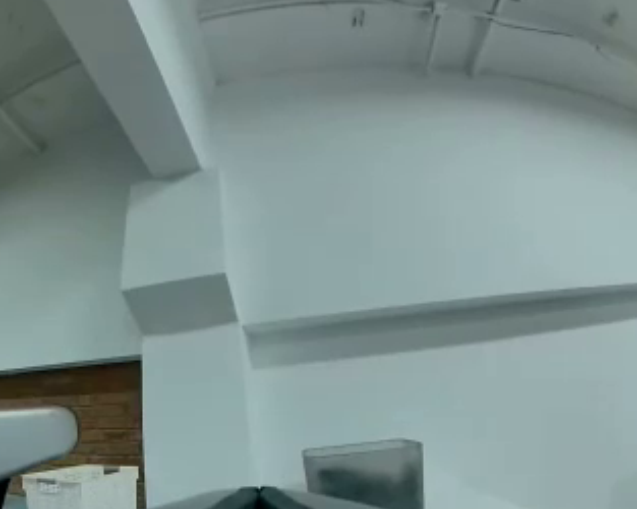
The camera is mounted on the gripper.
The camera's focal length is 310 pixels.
**Question:** How much distance separates the camera from the point at (296, 324), in centimeters? Reply in plain English.
**Answer:** Roughly 117 cm.

**Question:** Looking at this photo, what's the depth of the basket near (84, 495), in centimeters? Reply in plain English.
**Answer:** About 48 cm.

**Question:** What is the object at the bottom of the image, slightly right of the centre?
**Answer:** A grey translucent container

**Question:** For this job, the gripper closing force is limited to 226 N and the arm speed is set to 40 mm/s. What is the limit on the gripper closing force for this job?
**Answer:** The gripper closing force is limited to 226 N.

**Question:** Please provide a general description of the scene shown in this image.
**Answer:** The camera looks upward at a tall white wall with a projecting pillar, a beam and a ceiling that appears curved by the lens. A section of brick wall and a white container are visible at the lower left. A grey translucent container stands near the bottom, just above the dark tips of the gripper.

**Question:** In this image, is the point at (273, 80) over 150 cm away from the camera? Reply YES or NO.
**Answer:** YES

